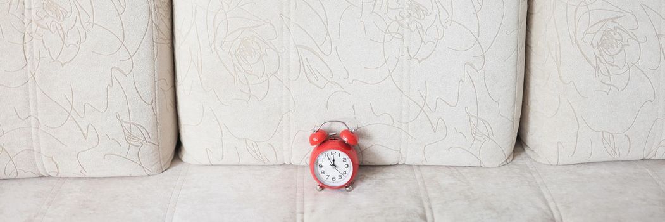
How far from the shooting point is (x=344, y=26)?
131 centimetres

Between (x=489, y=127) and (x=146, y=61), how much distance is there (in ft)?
2.53

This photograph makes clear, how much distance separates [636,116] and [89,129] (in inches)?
47.7

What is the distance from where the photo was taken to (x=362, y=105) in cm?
135

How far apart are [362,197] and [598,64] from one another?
60cm

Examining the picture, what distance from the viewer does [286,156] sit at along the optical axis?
55.1 inches

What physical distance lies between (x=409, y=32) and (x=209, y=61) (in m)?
0.44

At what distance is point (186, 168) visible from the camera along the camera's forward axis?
4.63ft

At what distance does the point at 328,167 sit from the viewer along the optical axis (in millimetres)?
1306

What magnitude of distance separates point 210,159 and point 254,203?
19cm

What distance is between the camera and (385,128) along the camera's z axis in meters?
1.37

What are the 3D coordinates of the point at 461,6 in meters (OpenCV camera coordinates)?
(0.28, -0.22, 1.31)

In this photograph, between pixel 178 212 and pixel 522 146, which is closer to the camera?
pixel 178 212

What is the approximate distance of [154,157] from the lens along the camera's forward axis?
137cm

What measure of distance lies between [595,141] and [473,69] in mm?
336

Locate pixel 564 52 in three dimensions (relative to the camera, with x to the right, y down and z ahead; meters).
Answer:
(0.51, -0.13, 1.35)

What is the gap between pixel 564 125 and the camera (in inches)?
54.4

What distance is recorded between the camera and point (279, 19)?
1312mm

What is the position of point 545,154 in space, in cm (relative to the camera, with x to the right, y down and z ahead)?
(50, 10, 142)

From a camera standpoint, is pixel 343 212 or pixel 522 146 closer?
pixel 343 212
